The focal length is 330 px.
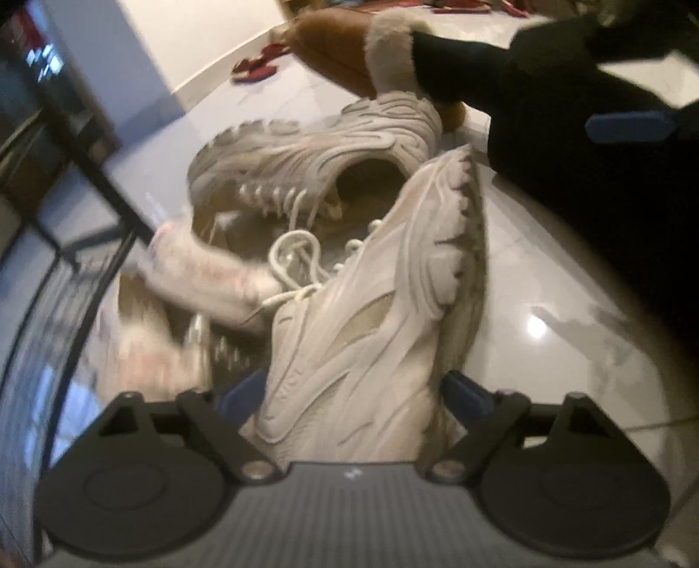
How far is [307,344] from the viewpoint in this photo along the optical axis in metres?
0.129

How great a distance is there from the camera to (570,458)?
53 mm

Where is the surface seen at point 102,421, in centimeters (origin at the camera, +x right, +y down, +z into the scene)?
(-7.1, 3.5, 6.7)

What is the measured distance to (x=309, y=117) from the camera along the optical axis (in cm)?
47.0

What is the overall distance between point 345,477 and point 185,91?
113.2cm

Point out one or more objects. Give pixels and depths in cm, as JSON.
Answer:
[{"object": "pale pink shoe", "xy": [205, 275], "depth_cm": 20.0}]

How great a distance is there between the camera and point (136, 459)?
53mm

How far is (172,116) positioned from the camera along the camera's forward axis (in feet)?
2.696

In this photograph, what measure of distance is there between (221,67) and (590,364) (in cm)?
128.4

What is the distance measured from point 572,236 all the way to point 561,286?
0.057 metres

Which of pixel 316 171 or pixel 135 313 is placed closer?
pixel 135 313

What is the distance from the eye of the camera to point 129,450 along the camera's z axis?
0.182ft

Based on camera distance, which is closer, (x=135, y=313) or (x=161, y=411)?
(x=161, y=411)

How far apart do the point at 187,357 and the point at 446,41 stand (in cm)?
35.2

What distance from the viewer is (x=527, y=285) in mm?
212

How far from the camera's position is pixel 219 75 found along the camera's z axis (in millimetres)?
884

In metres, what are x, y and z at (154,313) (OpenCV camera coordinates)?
(-0.135, 0.011, 0.194)

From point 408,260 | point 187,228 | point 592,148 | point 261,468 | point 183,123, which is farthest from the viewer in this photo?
point 183,123
